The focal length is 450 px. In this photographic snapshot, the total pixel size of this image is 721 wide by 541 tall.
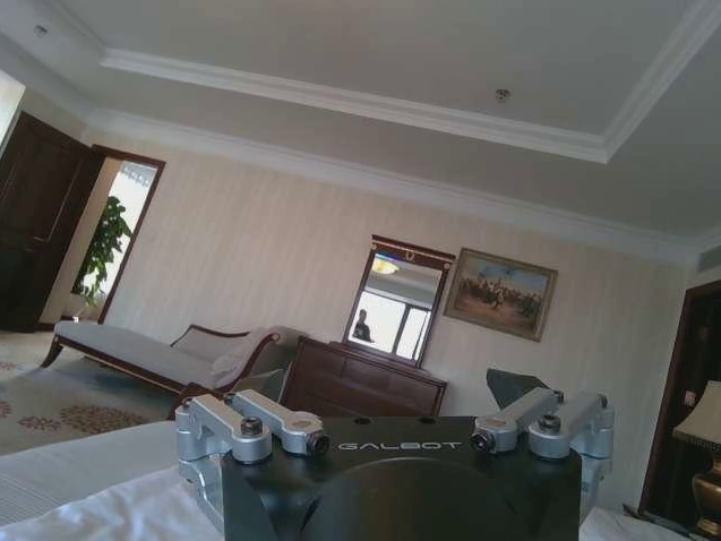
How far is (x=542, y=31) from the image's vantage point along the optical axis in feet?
6.699

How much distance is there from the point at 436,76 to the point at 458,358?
207.9cm

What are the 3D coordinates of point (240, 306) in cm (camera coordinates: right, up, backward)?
(-105.9, -31.4, -394.0)

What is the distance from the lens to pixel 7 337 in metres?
3.893

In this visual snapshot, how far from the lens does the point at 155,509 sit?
0.746 m

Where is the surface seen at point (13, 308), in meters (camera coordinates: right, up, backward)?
(-3.265, -0.357, -4.158)

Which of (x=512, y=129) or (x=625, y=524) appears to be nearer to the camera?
(x=625, y=524)

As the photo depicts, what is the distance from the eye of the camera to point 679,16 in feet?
5.804

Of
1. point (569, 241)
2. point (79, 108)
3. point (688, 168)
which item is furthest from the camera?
point (79, 108)

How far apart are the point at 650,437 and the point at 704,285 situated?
114.3cm

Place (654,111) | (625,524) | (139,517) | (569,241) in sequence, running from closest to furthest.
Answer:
(139,517) → (625,524) → (654,111) → (569,241)

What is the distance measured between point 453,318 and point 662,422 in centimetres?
161.0

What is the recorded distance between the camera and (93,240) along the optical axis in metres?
4.830

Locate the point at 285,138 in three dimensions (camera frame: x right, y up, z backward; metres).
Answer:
(-0.648, 1.146, -3.882)

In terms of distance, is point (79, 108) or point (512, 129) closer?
point (512, 129)

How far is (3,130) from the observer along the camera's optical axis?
3844 mm

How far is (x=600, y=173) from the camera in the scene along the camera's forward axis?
284.8cm

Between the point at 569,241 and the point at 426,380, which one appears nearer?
the point at 426,380

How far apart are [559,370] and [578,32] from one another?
236.2cm

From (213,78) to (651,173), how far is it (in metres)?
3.023

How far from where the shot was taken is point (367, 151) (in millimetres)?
3597

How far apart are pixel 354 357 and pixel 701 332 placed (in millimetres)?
2452

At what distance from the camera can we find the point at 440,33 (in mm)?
2251
